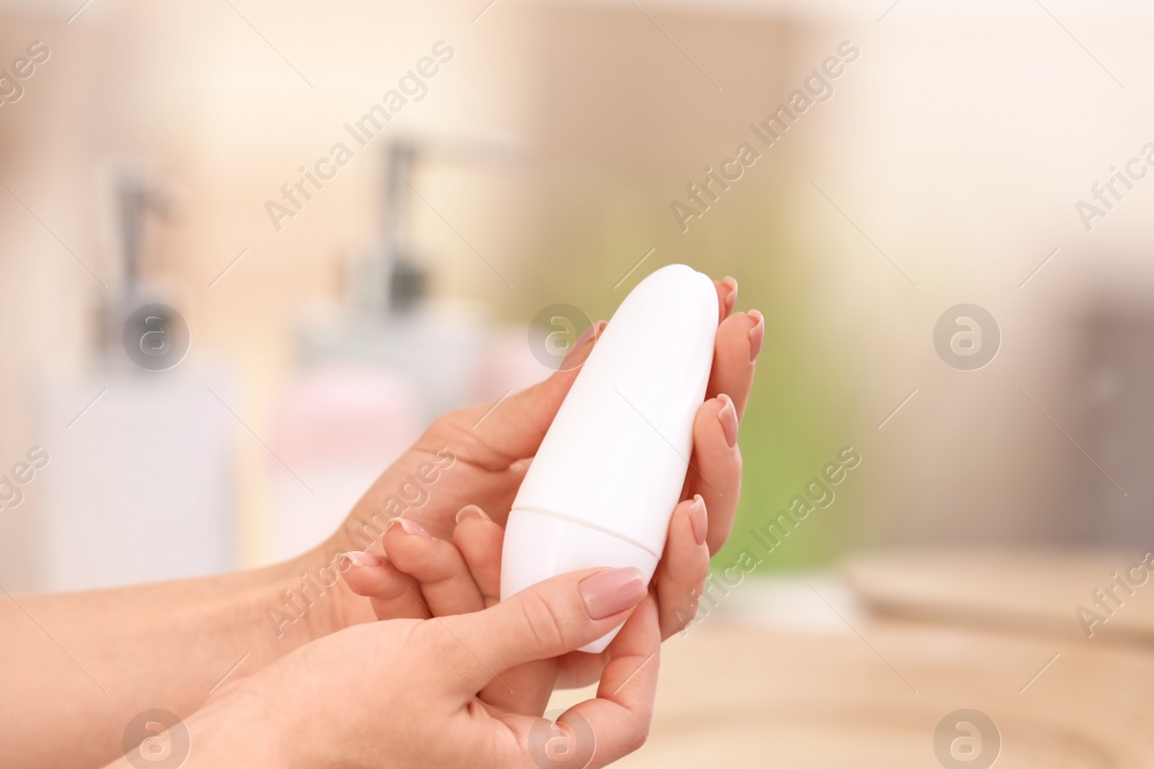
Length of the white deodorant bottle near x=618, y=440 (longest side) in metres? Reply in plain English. The true length of the white deodorant bottle near x=618, y=440, not its pixel size, is 0.103 meters.
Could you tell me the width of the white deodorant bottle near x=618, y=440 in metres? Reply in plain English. For the white deodorant bottle near x=618, y=440, the width is 0.038 meters.
